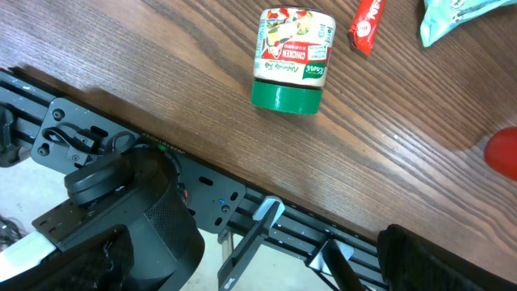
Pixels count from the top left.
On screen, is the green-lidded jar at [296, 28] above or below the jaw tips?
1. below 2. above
2
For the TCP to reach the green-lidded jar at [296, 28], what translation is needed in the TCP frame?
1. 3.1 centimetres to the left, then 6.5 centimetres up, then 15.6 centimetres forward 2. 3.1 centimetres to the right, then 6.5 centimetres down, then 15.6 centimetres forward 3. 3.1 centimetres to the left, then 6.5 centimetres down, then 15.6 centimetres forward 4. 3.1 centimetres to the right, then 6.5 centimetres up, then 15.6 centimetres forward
4
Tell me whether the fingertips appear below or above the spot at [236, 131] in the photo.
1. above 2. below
2
